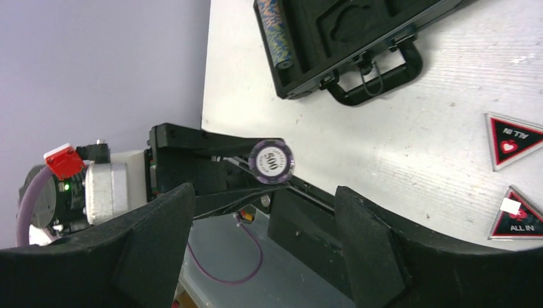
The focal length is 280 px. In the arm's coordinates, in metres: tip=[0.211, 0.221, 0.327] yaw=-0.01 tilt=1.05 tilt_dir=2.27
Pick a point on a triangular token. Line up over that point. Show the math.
Triangular token: at (515, 135)
Spot straight below the gripper: (447, 143)
Error right in the image ~ 0.068 m
Error up in the image ~ 0.016 m
Image right, in the arm's axes = (cos(yaw), sin(yaw)) = (cos(-0.01), sin(-0.01)) = (1.000, -0.010)
Image up, in the arm's axes = (-sin(yaw), cos(yaw)) = (0.010, 1.000)
Move = error right * image right + error up * image up = 0.068 * (1.000, -0.010) + 0.016 * (0.010, 1.000) = (0.068, 0.015) m
New position = tip + move = (0.211, 0.221) + (0.068, 0.015) = (0.279, 0.236) m
Distance to move = sqrt(0.068**2 + 0.015**2) = 0.070 m
Lined up to begin with (within 0.02 m)? 0.070 >= 0.02, so no
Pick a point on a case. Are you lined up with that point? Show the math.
Case: at (338, 31)
Spot straight below the gripper: (447, 143)
Error right in the image ~ -0.155 m
Error up in the image ~ 0.162 m
Image right, in the arm's axes = (cos(yaw), sin(yaw)) = (cos(-0.01), sin(-0.01)) = (1.000, -0.010)
Image up, in the arm's axes = (-sin(yaw), cos(yaw)) = (0.010, 1.000)
Move = error right * image right + error up * image up = -0.155 * (1.000, -0.010) + 0.162 * (0.010, 1.000) = (-0.153, 0.164) m
New position = tip + move = (0.211, 0.221) + (-0.153, 0.164) = (0.058, 0.385) m
Distance to move = sqrt((-0.153)**2 + 0.164**2) = 0.224 m
Lined up (within 0.02 m)? 0.224 >= 0.02, so no
